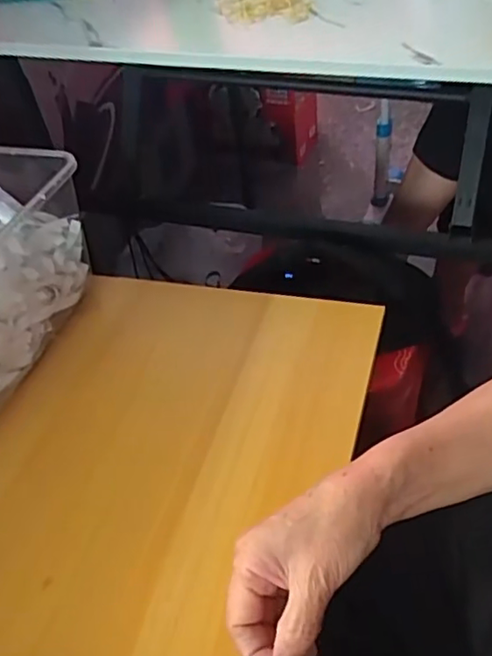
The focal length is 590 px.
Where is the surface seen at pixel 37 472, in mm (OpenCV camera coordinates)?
(-170, 125, 509)

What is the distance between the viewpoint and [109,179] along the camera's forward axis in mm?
1481

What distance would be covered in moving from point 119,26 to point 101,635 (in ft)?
2.136

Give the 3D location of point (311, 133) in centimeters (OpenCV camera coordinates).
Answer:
(22.6, -61.2, 196.6)

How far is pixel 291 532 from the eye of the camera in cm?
31.6

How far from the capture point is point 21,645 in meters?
0.412

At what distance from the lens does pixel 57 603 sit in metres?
0.432

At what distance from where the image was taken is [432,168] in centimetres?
104.2

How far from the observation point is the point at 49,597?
43.5 centimetres

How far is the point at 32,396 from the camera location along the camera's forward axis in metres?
0.571

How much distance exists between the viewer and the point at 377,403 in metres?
0.678

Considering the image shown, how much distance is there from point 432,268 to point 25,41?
1.787 feet

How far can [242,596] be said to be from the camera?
1.034 feet

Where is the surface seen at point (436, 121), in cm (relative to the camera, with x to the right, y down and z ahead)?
(34.5, -36.0, 105.8)

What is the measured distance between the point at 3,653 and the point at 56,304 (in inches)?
12.70
